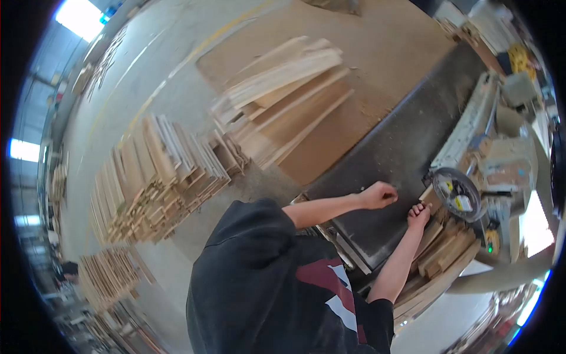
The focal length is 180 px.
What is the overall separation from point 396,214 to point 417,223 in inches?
4.05

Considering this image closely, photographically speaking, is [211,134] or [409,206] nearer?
[409,206]

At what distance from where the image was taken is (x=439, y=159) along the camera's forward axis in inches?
19.13

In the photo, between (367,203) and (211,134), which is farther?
(211,134)

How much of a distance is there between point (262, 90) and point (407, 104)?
21.87 inches

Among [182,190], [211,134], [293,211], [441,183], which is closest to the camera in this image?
[293,211]

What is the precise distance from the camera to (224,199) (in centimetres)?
144.0

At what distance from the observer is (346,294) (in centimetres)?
24.8

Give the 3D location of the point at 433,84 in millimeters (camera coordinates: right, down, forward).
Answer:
(666, -402, 553)

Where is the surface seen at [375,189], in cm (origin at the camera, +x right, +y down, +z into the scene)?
(26.5, 5.3, 50.4)

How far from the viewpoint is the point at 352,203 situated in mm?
491

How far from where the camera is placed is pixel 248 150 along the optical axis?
582 mm

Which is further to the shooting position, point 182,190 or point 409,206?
point 182,190

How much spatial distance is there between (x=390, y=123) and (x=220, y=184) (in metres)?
1.133

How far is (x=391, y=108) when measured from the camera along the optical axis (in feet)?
1.988

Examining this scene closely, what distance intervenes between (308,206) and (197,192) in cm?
88.9

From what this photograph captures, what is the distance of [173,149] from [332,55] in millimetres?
797

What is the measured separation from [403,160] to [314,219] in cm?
41.0

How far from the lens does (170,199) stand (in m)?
0.938

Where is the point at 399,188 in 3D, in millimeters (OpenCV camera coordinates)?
(400, 58, 565)

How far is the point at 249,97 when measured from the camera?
0.507 m

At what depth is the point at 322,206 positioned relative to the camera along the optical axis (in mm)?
457

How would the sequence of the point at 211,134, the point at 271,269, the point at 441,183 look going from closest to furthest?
the point at 271,269
the point at 441,183
the point at 211,134
